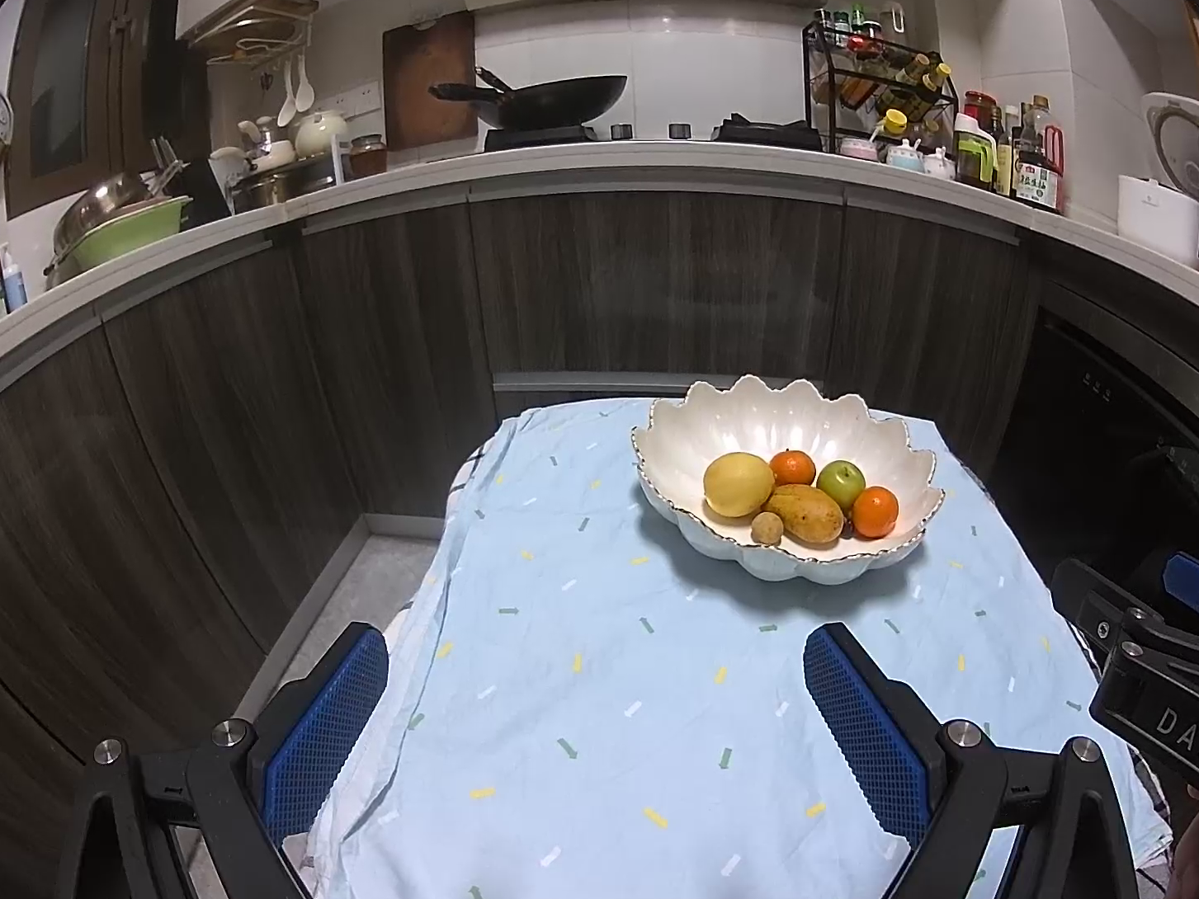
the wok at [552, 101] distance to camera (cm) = 74.6
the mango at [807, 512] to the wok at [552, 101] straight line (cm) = 85.8
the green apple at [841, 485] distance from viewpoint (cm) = 41.1
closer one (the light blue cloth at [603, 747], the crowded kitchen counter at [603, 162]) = light blue cloth
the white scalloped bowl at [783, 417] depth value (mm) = 527
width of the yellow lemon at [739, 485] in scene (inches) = 2.4
